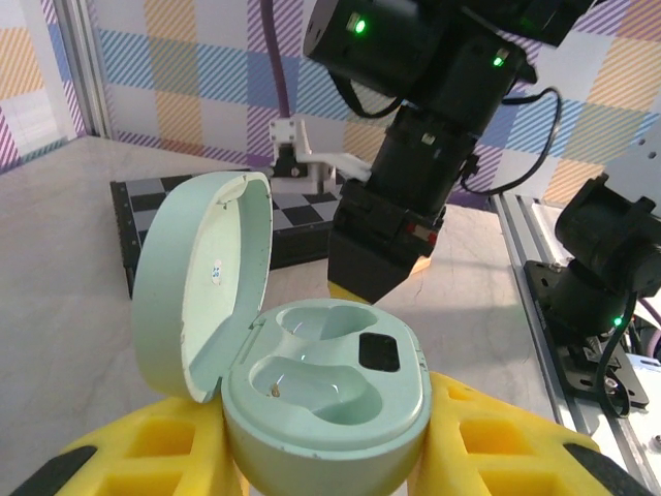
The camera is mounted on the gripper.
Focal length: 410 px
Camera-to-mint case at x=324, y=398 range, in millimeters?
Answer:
73 mm
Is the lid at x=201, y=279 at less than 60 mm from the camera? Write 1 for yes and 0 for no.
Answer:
0
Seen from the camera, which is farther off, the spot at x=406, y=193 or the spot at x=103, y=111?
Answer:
The spot at x=103, y=111
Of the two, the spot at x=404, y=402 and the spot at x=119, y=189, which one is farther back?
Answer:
The spot at x=119, y=189
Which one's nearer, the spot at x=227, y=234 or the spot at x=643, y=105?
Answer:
The spot at x=227, y=234
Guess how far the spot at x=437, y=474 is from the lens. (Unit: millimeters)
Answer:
62 mm
